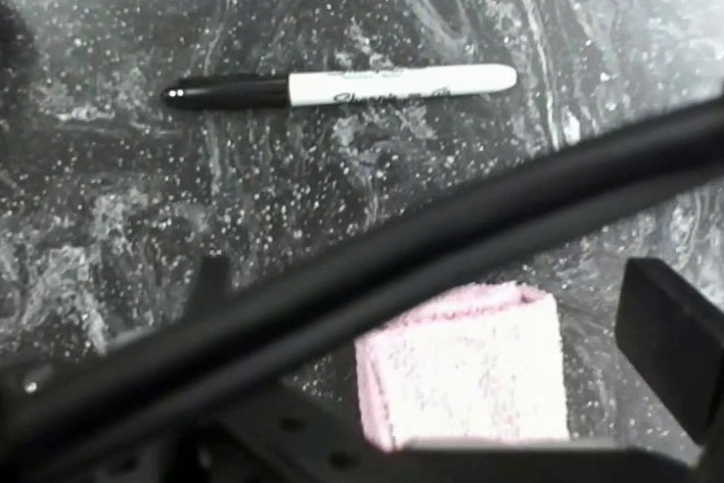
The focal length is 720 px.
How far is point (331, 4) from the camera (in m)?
0.287
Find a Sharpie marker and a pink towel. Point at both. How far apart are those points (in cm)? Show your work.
Sharpie marker: pixel (237, 91), depth ≈ 28.5 cm
Pink towel: pixel (459, 365), depth ≈ 27.0 cm
Offset in the image plane ≈ 13.5 cm
Depth offset = 28.5 - 27.0 = 1.5 cm
Total distance = √(offset in the image plane² + depth offset²) = √(13.5² + 1.5²) = 13.6 cm
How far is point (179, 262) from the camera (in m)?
0.299
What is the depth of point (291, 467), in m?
0.083
